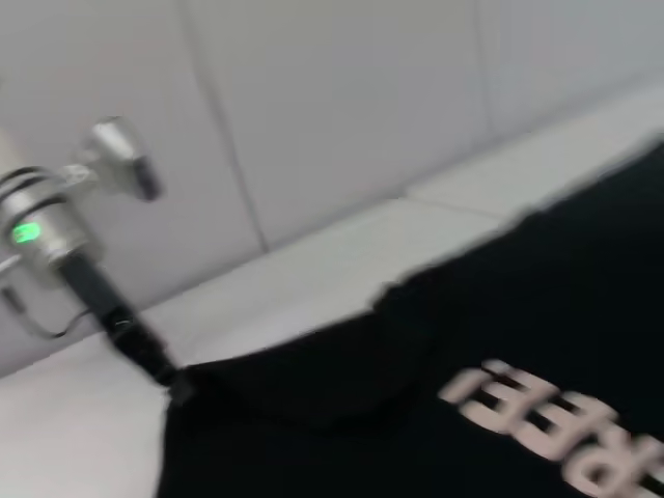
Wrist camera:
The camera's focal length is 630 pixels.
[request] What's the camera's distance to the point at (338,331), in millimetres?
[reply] 551
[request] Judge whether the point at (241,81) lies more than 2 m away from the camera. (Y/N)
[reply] N
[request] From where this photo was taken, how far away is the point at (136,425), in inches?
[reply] 20.8
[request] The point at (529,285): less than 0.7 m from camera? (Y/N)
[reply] Y
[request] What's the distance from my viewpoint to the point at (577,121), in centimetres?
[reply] 95.4
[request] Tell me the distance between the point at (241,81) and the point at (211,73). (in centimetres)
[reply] 3.8
